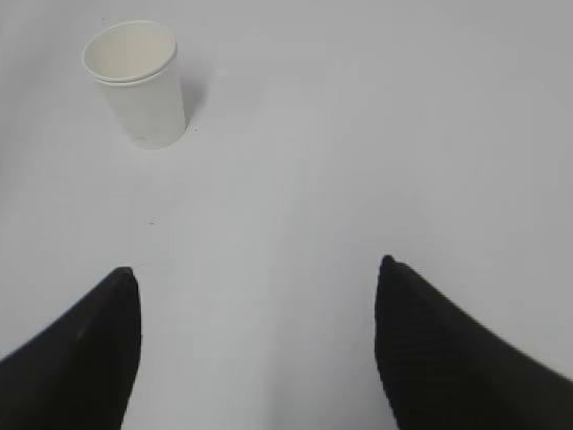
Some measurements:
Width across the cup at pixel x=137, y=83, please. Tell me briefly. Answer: The cup at pixel x=137, y=83 is roughly 2.5 in across.
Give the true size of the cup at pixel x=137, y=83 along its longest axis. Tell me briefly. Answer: The real-world length of the cup at pixel x=137, y=83 comes to approximately 4.2 in.
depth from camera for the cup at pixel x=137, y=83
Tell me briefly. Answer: The distance between the lens and the cup at pixel x=137, y=83 is 14.8 in.
